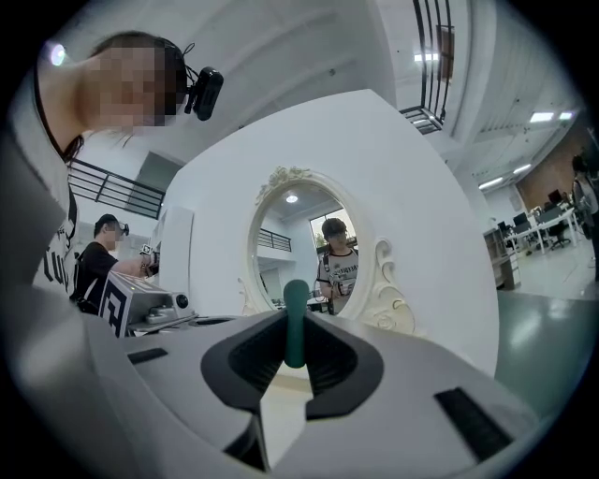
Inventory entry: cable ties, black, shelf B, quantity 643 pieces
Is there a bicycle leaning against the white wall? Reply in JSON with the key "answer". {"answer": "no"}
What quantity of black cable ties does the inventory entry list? The entry lists 643 pieces.
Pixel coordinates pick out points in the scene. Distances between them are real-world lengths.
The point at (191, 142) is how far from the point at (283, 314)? Roughly 166.0 in.
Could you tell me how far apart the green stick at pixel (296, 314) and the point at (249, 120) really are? About 181.6 in, straight-line.
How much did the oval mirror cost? Can't tell from the photo.
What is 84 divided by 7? It's 12.
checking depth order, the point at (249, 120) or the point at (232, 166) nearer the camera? The nearer one is the point at (232, 166).
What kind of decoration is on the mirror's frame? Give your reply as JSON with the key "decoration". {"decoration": "carved scrolls and curls"}
